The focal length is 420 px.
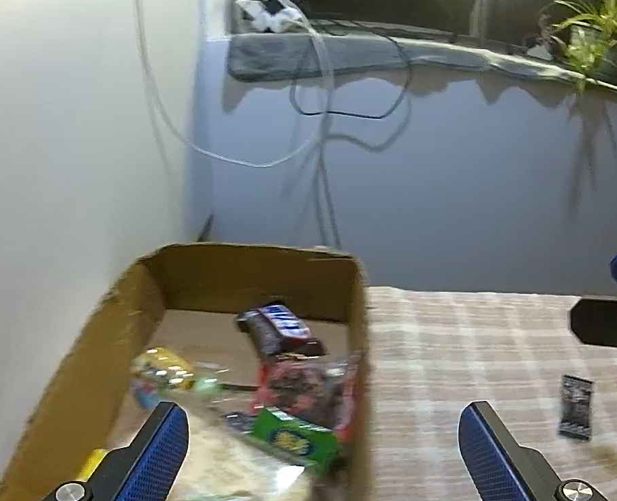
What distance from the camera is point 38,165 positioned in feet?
0.834

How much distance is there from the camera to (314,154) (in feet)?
2.290

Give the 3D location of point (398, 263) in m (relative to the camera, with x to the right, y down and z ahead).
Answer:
(0.172, 0.023, 0.790)

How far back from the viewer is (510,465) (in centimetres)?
7.4

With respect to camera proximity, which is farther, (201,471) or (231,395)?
(231,395)

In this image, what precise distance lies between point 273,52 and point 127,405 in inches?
21.57

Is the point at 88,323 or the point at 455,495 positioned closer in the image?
the point at 455,495

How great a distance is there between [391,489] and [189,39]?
0.603m

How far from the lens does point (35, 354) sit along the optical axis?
0.250 meters

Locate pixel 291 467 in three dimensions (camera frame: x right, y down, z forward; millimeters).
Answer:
(-9, 103, 180)

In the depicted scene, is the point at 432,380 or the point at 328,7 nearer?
the point at 432,380

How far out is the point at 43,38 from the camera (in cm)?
23.3

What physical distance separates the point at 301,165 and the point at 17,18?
21.34 inches

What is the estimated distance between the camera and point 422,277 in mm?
803

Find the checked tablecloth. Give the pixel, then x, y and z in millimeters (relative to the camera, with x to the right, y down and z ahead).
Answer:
[468, 346], at (123, 73, 301)

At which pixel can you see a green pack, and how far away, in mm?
[294,439], 191 mm

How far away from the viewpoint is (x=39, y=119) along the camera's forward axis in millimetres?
247

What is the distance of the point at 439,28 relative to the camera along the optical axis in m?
1.182

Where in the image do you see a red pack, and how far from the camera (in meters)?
(304, 387), 0.221 meters

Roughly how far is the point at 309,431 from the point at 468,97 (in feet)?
2.016

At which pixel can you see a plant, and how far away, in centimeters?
[596,26], 54.9 centimeters

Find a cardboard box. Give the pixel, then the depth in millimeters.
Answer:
[355,359], 222 millimeters
